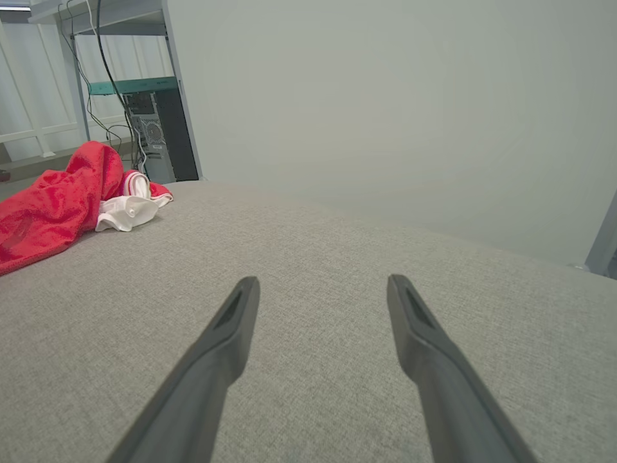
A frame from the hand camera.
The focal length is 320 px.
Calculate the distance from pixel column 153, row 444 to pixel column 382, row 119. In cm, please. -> 61.9
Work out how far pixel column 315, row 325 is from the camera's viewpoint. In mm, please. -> 194
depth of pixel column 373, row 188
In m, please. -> 0.662
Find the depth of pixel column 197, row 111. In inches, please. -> 35.3
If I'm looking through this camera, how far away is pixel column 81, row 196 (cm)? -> 34.0
